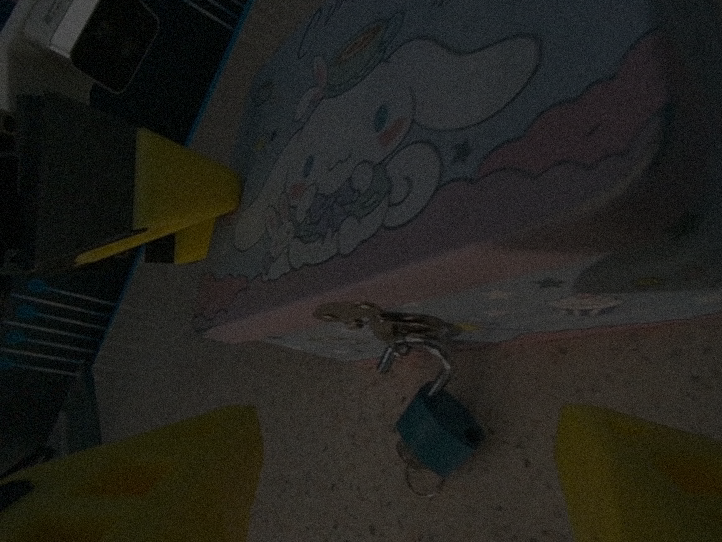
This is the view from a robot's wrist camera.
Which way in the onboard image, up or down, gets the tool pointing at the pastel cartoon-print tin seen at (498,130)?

Up

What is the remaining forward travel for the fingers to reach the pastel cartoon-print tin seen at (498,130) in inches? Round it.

1 inch

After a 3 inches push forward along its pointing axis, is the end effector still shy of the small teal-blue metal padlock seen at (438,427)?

No

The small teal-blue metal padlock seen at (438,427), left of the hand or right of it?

Right

